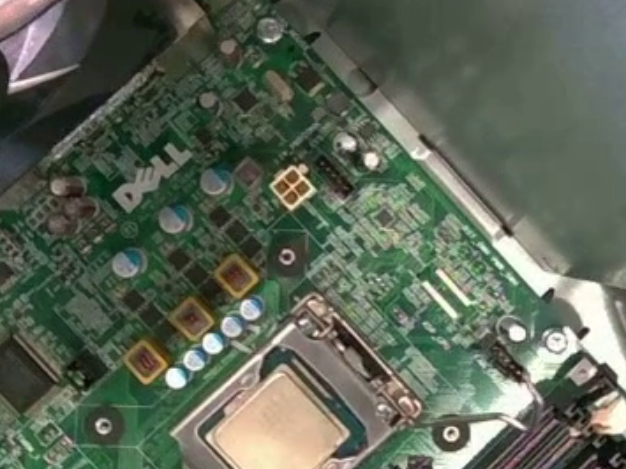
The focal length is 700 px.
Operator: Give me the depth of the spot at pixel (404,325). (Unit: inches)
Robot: Roughly 8.6 inches from the viewpoint.
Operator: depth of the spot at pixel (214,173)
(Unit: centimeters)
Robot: It's about 20.9 centimeters away.
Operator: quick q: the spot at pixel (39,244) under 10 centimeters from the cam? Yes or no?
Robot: no
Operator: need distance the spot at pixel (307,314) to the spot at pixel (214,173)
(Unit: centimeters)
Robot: Approximately 5.1 centimeters.
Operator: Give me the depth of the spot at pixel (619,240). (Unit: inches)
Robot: That's 5.8 inches.
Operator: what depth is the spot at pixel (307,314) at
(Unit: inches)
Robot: The camera is 8.5 inches from the spot at pixel (307,314).
